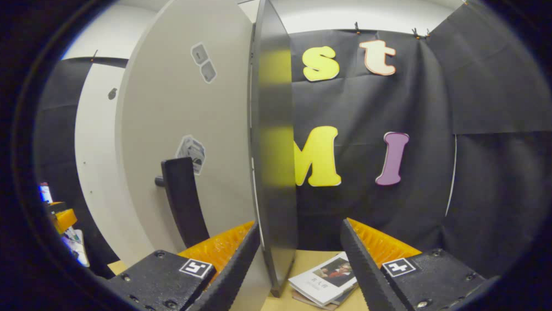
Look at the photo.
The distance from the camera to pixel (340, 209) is 81cm.
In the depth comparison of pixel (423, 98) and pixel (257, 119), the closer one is pixel (257, 119).
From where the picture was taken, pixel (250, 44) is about 30cm away.
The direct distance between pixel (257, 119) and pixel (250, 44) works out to 19cm.
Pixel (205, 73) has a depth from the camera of 20cm.
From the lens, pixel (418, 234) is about 67cm away.
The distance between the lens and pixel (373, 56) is 68cm.
